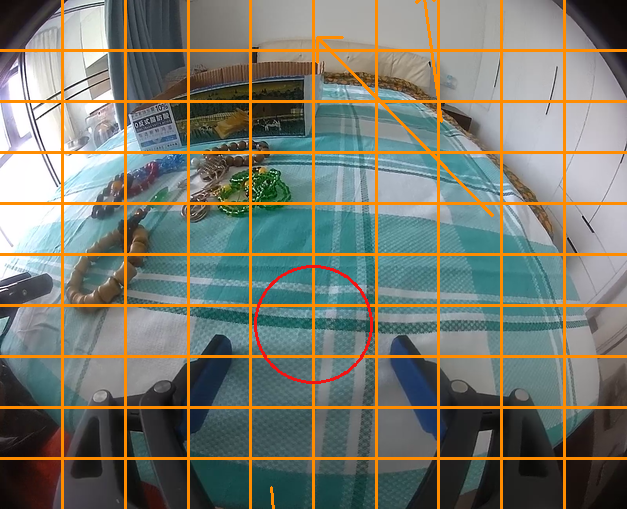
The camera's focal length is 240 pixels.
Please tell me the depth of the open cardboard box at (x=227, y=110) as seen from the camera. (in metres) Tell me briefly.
0.246 m, roughly.
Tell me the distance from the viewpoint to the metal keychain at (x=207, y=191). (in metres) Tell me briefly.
About 0.197 m from the camera.
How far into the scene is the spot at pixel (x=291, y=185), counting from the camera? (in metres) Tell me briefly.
0.206 m or so.
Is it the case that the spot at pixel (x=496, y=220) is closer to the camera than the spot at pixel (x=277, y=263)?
No
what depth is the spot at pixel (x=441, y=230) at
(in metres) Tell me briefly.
Roughly 0.172 m.
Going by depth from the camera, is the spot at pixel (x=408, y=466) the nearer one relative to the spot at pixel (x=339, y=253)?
Yes
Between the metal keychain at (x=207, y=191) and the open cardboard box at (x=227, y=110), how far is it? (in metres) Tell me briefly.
About 0.143 m, straight-line.
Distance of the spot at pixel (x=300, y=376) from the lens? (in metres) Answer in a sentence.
I'd say 0.110 m.
